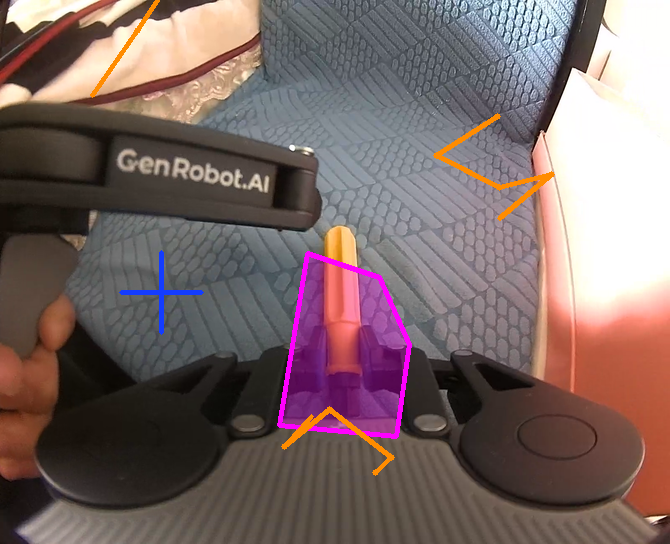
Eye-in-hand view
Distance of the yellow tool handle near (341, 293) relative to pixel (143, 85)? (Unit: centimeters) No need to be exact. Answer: 25
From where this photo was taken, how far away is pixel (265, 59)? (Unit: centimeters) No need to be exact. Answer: 33
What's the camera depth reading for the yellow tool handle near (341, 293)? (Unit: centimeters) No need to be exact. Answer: 14
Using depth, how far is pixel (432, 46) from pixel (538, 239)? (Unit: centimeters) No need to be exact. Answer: 23
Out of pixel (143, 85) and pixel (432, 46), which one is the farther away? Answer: pixel (432, 46)
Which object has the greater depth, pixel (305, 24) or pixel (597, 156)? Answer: pixel (305, 24)
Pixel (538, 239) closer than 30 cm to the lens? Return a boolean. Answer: true
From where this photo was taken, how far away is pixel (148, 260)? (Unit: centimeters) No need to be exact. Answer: 20
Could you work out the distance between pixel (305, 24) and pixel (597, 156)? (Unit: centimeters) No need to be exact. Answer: 33
